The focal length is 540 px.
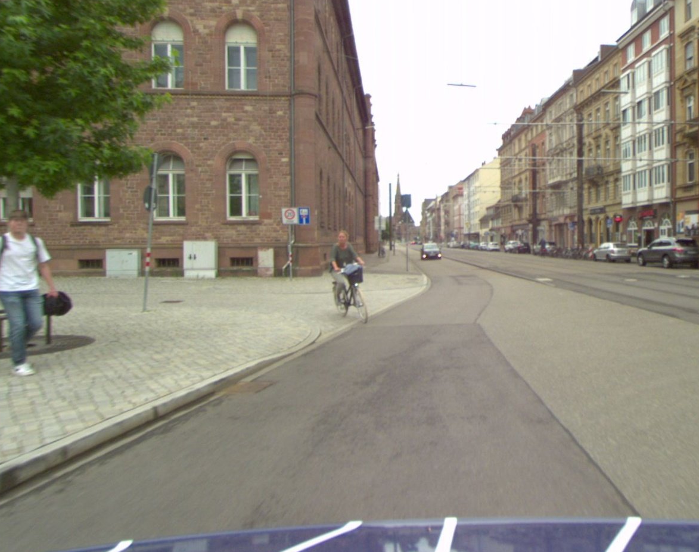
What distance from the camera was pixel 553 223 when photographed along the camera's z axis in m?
65.5

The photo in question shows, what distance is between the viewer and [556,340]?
809 cm

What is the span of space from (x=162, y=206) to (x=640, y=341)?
2048cm

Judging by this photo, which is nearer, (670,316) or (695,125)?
(670,316)

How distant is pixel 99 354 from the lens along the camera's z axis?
28.9 ft

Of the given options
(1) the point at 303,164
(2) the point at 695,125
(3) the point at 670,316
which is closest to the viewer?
(3) the point at 670,316

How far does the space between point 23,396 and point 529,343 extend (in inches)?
248

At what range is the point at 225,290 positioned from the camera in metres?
18.8

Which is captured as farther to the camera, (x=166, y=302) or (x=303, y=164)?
(x=303, y=164)

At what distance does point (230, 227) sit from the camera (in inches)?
885

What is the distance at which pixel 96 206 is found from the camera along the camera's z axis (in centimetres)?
2321

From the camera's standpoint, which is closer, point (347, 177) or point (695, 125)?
point (695, 125)

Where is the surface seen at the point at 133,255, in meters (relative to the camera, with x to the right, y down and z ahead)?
(-7.78, -0.82, 22.31)

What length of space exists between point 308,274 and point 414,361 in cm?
1434

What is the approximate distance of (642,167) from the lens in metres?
38.6

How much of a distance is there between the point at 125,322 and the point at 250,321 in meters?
2.46

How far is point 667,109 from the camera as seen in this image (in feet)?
113

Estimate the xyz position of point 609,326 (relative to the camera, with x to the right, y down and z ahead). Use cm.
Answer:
(466, 92, 904)

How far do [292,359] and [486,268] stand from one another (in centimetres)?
2202

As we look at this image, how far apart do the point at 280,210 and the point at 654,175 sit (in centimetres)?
3020

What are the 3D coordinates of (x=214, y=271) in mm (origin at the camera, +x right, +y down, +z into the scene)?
(-4840, -197, 22016)

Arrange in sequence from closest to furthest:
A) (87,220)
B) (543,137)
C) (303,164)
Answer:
(303,164) → (87,220) → (543,137)

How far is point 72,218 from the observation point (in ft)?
75.4
